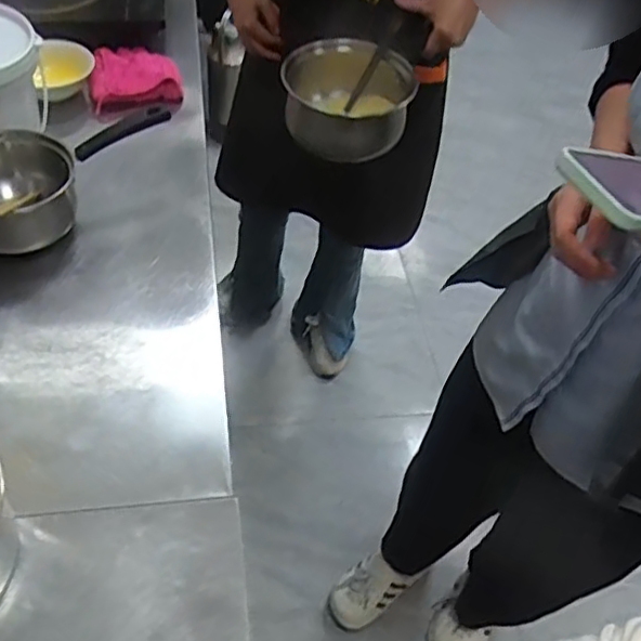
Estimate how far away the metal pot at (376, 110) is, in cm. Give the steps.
Opposite edges: (282, 82), (418, 82)
Physical span ≈ 18.5 cm
Apparent span = 418 − 282 = 136 px
Focal length ≈ 680 px
Depth = focal length × physical span ÷ apparent span = 680 × 18.5 ÷ 136 = 92.5 cm
